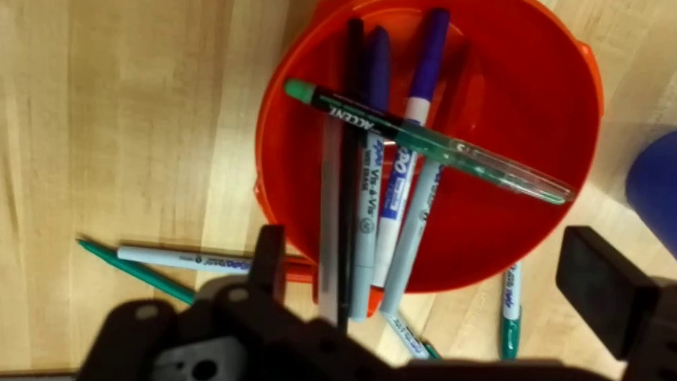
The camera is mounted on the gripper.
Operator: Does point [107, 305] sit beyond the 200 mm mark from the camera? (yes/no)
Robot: Yes.
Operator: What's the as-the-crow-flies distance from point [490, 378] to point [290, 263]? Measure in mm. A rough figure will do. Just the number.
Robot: 234
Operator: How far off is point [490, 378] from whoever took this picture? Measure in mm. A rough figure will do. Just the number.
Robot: 91
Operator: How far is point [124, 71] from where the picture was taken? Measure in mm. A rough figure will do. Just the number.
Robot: 260
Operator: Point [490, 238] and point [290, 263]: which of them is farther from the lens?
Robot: point [290, 263]
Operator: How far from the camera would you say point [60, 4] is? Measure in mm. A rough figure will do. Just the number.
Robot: 244
